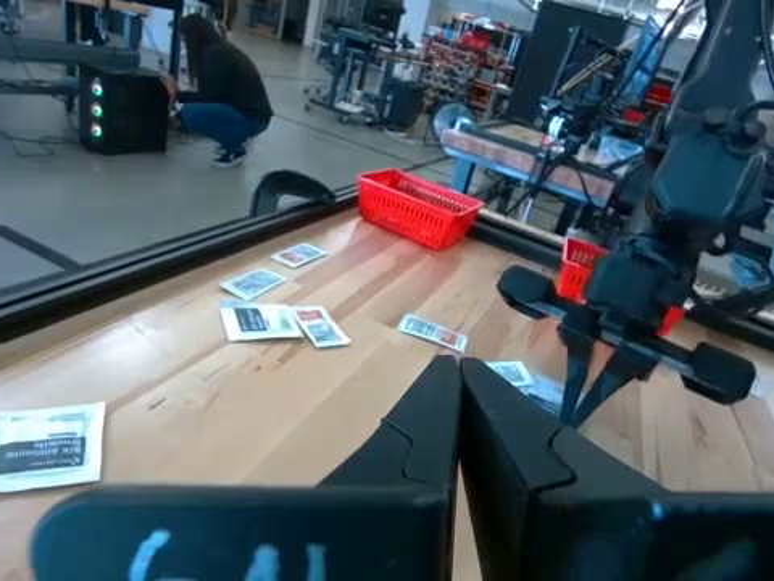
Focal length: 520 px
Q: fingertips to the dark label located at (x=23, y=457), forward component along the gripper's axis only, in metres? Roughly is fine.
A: About 0.11m along the axis.
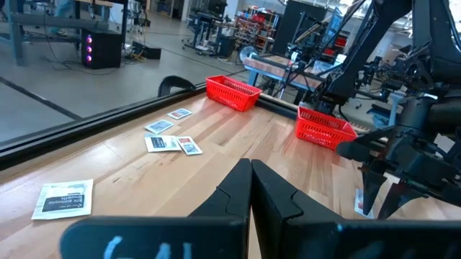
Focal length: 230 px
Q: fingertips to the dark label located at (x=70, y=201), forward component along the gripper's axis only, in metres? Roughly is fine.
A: About 0.12m along the axis.
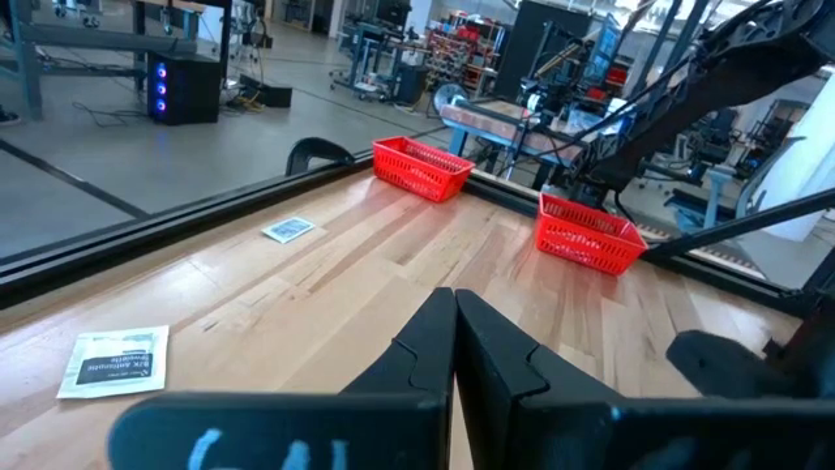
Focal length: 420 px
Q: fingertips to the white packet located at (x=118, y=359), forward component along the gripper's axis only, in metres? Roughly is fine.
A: About 0.13m along the axis.
